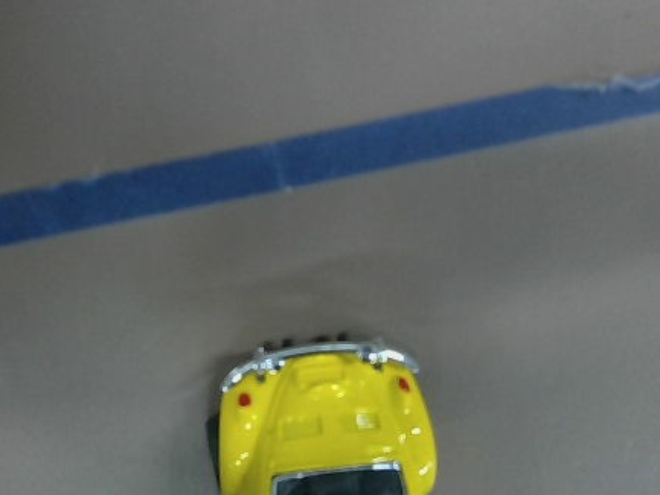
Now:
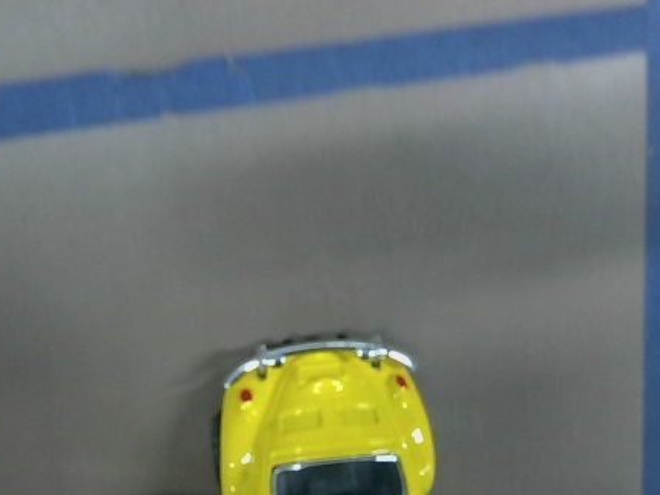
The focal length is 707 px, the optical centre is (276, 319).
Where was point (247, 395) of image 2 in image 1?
moved
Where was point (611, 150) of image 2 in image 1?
out of view
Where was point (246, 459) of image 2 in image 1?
moved
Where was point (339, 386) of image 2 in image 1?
moved
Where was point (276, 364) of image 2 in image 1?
moved
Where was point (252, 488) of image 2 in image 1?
moved
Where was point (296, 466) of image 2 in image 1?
moved
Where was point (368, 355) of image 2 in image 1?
moved
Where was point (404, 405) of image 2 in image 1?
moved
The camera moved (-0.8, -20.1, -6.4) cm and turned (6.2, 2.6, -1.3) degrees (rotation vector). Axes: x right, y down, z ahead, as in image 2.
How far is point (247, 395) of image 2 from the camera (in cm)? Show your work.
Same point in image 1: it moved, so can't triangulate
Estimated depth: about 14.8 cm
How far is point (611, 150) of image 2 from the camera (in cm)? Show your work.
Same point in image 1: out of view, so can't triangulate
Estimated depth: about 16.0 cm
